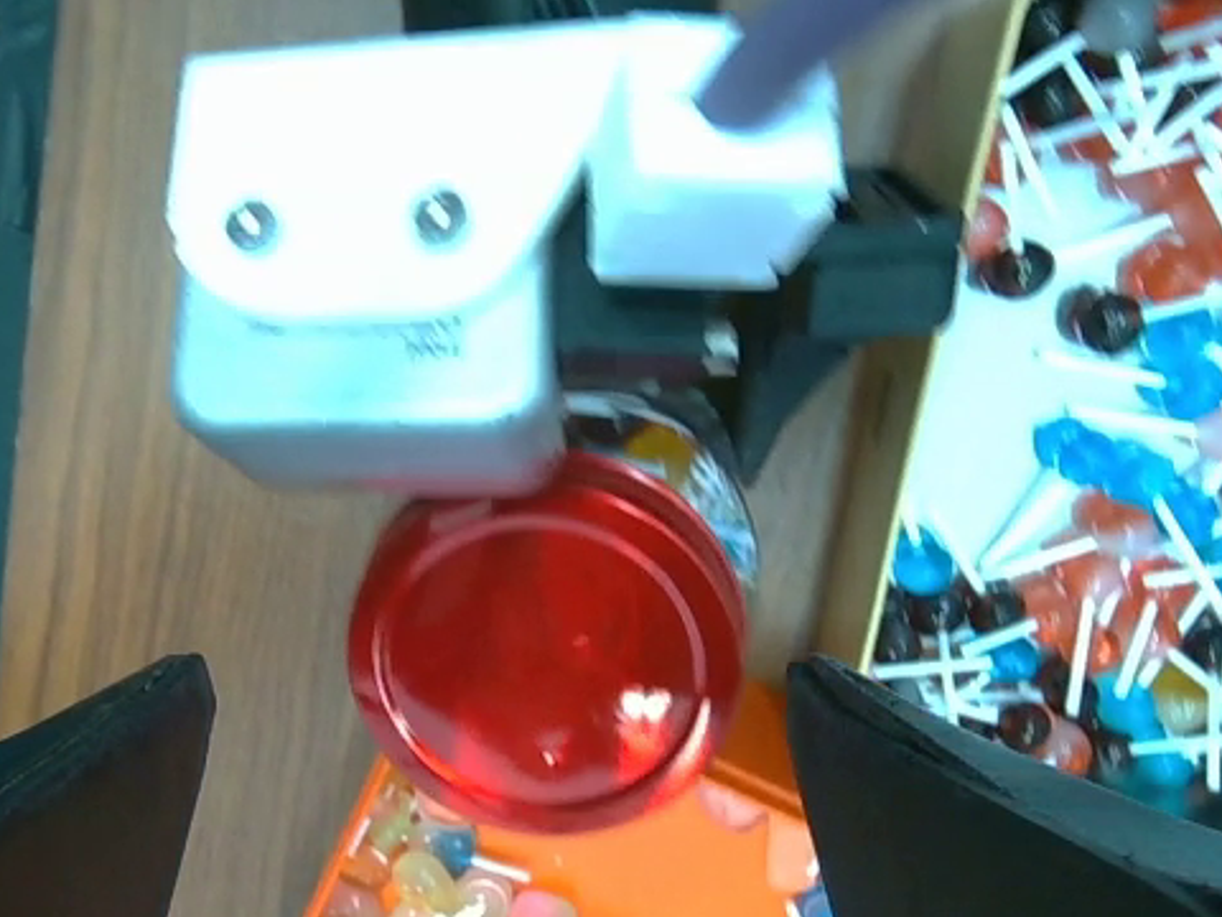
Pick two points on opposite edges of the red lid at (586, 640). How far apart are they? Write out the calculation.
Physical size ≈ 6.2 cm
Endpoints: (362, 712), (743, 590)
Apparent size = sqrt((743 - 362)^2 + (712 - 590)^2) = 400 px
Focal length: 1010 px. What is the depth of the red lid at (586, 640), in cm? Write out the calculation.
Distance = focal length * physical size / apparent size = 1010 * 6.2 / 400 = 15.7 cm
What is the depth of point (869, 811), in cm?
11.5
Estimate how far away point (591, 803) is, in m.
0.157
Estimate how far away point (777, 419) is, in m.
0.217
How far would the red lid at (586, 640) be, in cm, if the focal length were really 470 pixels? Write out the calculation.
Distance = focal length * physical size / apparent size = 470 * 6.2 / 400 = 7.3 cm
